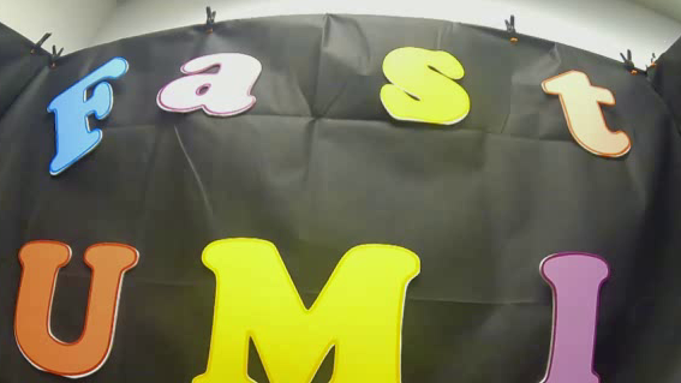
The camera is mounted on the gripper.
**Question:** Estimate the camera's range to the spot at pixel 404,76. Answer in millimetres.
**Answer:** 796mm from the camera.

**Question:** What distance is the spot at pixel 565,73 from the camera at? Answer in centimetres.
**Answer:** Roughly 82.3cm.

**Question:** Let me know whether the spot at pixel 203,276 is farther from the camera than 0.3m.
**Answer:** Yes.

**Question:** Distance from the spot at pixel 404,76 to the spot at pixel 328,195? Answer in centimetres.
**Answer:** approx 37.1cm

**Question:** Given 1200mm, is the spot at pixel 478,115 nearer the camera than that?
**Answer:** Yes.

